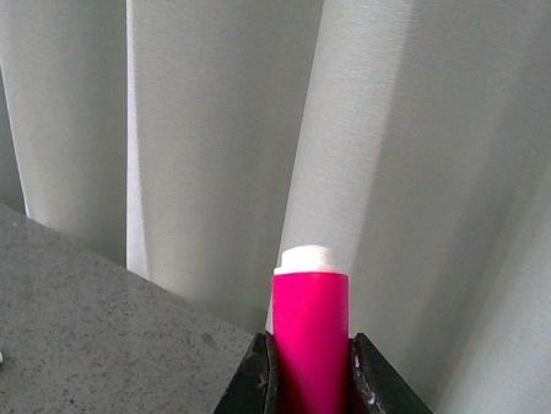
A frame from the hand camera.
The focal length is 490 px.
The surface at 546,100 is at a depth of 11.2 in.
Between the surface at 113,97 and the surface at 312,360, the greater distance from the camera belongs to the surface at 113,97.
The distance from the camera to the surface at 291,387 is 3.4 in.
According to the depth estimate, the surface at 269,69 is 13.1 in from the camera.
